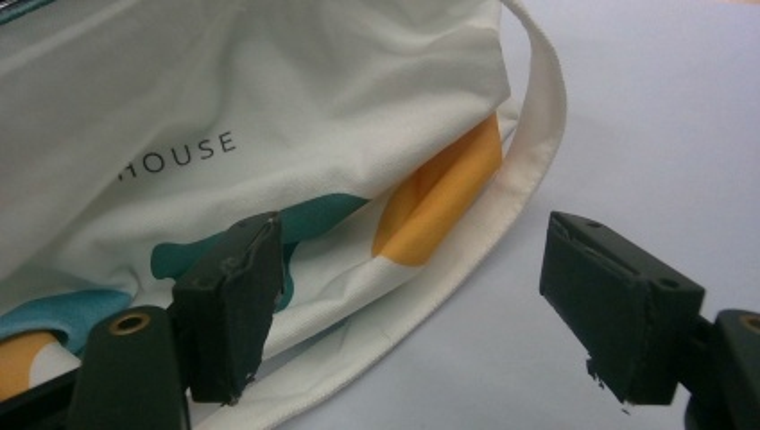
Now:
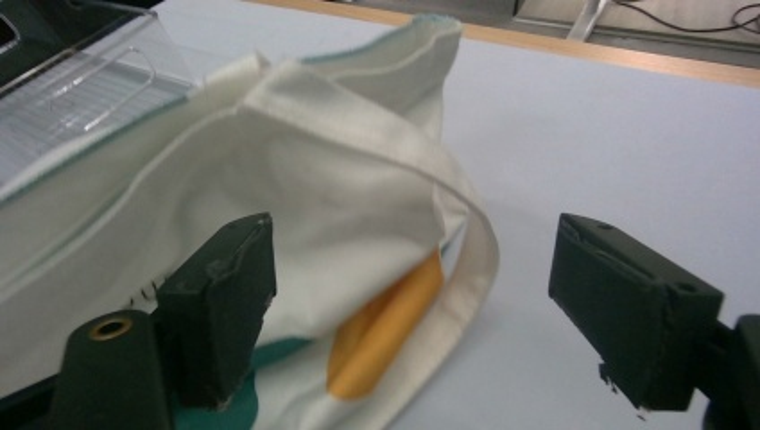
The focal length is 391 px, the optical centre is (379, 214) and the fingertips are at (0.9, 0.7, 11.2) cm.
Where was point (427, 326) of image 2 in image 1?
[484, 204]
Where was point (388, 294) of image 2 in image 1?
[447, 158]
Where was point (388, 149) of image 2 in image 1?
out of view
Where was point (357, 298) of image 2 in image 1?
[415, 153]
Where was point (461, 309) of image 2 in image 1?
[520, 183]
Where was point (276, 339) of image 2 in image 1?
[323, 195]
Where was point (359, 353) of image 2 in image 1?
[413, 220]
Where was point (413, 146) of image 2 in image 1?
out of view
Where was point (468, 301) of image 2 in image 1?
[529, 174]
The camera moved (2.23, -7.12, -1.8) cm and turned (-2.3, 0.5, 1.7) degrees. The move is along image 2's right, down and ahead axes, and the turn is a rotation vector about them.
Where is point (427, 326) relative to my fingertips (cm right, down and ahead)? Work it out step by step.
In image 1: (484, 204)
Lens distortion: small
Corrected for the turn = (484, 204) rotated by (2.3, -0.5, -1.7) degrees = (480, 185)
Shift in y = 185 - 326 = -141 px
Pixels from centre = 185 - 214 = -29 px
Depth = (focal length * move down - pixels from centre * move ahead) / shift = (391 * (-7.12) - (-29) * (-1.8)) / (-141) = (-2783.92 - 52.2) / (-141) = -2836.12 / (-141) = 20.1 cm
Right of the camera = (x - centre x) * depth / focal length = (427 - 379) * 20.1 / 391 = 2.5 cm
Down from the camera = (y - centre y) * depth / focal length = (326 - 214) * 20.1 / 391 = 5.8 cm
Offset = (right, down, depth) - fingertips = (2.5, 5.8, 20.1) - (0.9, 0.7, 11.2) = (1.6, 5.1, 8.9) cm
If I closed now, would that point be between the fingertips? no
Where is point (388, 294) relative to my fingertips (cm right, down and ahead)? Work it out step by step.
In image 1: (447, 158)
Lens distortion: small
Corrected for the turn = (447, 158) rotated by (2.3, -0.5, -1.7) degrees = (442, 140)
Shift in y = 140 - 294 = -154 px
Pixels from centre = 140 - 214 = -74 px
Depth = (focal length * move down - pixels from centre * move ahead) / shift = (391 * (-7.12) - (-74) * (-1.8)) / (-154) = (-2783.92 - 133.2) / (-154) = -2917.12 / (-154) = 18.9 cm
Right of the camera = (x - centre x) * depth / focal length = (388 - 379) * 18.9 / 391 = 0.4 cm
Down from the camera = (y - centre y) * depth / focal length = (294 - 214) * 18.9 / 391 = 3.9 cm
Offset = (right, down, depth) - fingertips = (0.4, 3.9, 18.9) - (0.9, 0.7, 11.2) = (-0.5, 3.2, 7.7) cm
If I closed now, would that point be between the fingertips? no
